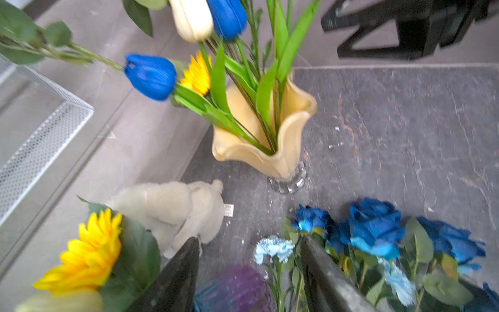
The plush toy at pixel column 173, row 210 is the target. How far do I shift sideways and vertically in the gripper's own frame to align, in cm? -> Shift 11.9 cm left and 11.5 cm down.
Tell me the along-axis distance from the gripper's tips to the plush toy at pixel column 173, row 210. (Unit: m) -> Still 0.141 m.
